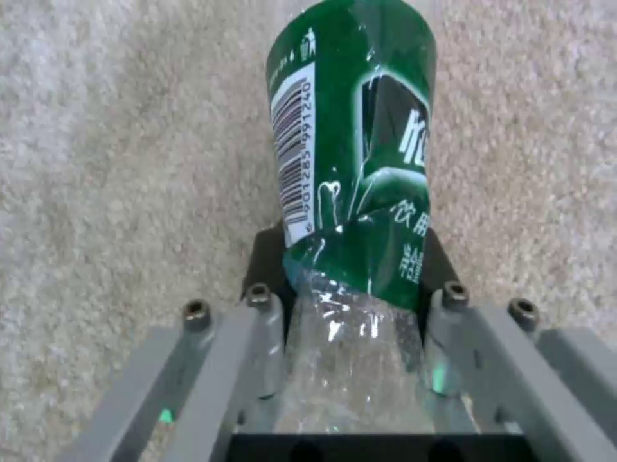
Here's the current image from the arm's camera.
Q1. What depth would a depth sensor at the camera report for the spot at pixel (x=382, y=158)? (Unit: centimetres)
A1. 8.9 cm.

Q2. For this image, determine the depth of the spot at pixel (x=60, y=321). (Unit: centimetres)
A2. 12.1 cm.

Q3. Give me the range from the camera to the spot at pixel (x=168, y=82). (Unit: centimetres)
A3. 12.5 cm.

